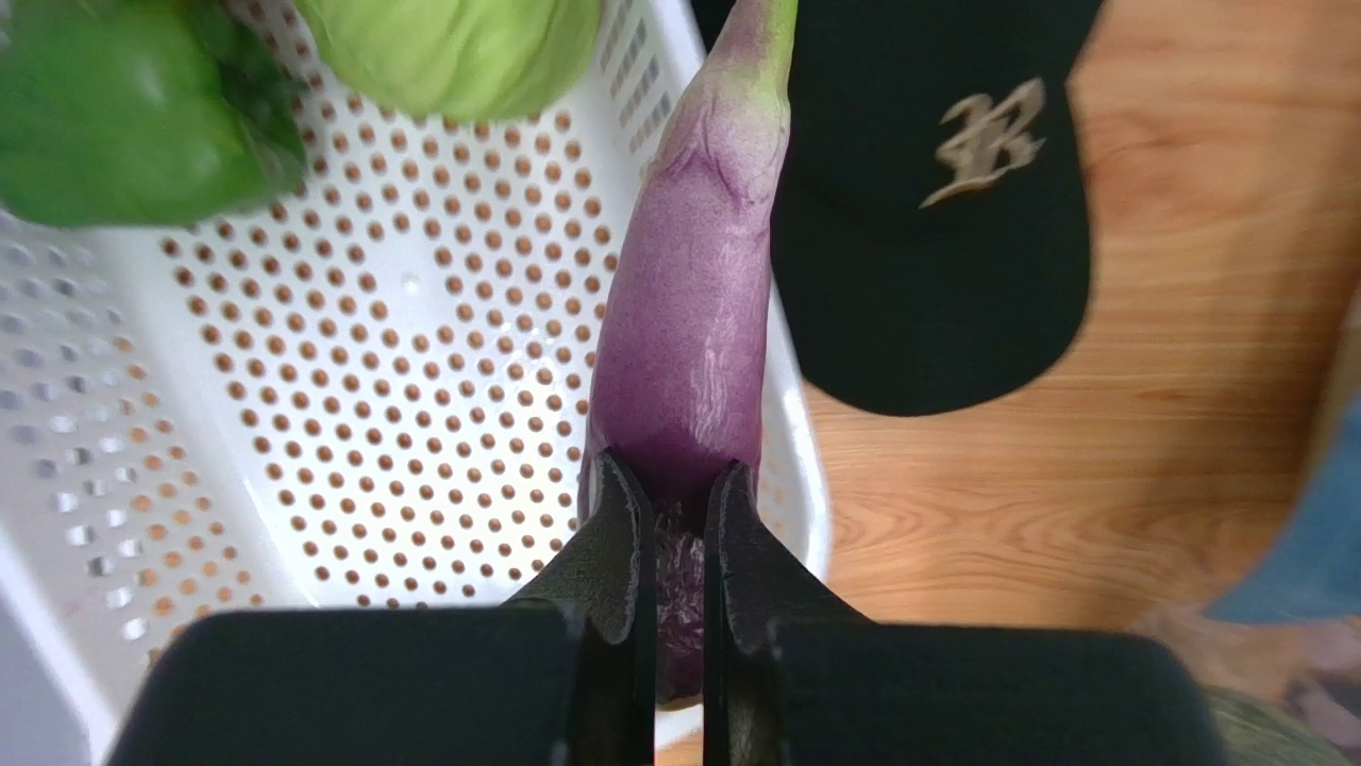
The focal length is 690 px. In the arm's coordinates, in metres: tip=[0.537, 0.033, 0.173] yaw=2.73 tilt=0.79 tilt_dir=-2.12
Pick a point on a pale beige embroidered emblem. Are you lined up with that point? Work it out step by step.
Pale beige embroidered emblem: at (994, 134)
Where the gripper would land, going straight down: (640, 397)
Gap right in the picture: about 0.112 m
Gap up in the picture: about 0.098 m
Picture right, in the arm's axes = (cos(yaw), sin(yaw)) = (cos(2.73), sin(2.73)) = (-0.916, 0.400)
Picture up, in the arm's axes = (-sin(yaw), cos(yaw)) = (-0.400, -0.916)
Move = gap right * picture right + gap up * picture up = 0.112 * (-0.916, 0.400) + 0.098 * (-0.400, -0.916) = (-0.142, -0.045) m
Goal = tip + move = (0.537, 0.033) + (-0.142, -0.045) = (0.395, -0.012) m
Distance to move = sqrt((-0.142)^2 + (-0.045)^2) = 0.149 m
Lined up (within 0.02 m)? 0.149 >= 0.02, so no
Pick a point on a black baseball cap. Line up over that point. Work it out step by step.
Black baseball cap: at (928, 225)
Where the gripper would land, going straight down: (640, 397)
Gap right in the picture: about 0.105 m
Gap up in the picture: about 0.072 m
Picture right, in the arm's axes = (cos(yaw), sin(yaw)) = (cos(2.73), sin(2.73)) = (-0.916, 0.400)
Picture up, in the arm's axes = (-sin(yaw), cos(yaw)) = (-0.400, -0.916)
Move = gap right * picture right + gap up * picture up = 0.105 * (-0.916, 0.400) + 0.072 * (-0.400, -0.916) = (-0.125, -0.024) m
Goal = tip + move = (0.537, 0.033) + (-0.125, -0.024) = (0.412, 0.009) m
Distance to move = sqrt((-0.125)^2 + (-0.024)^2) = 0.127 m
Lined up to begin with (within 0.02 m)? 0.127 >= 0.02, so no
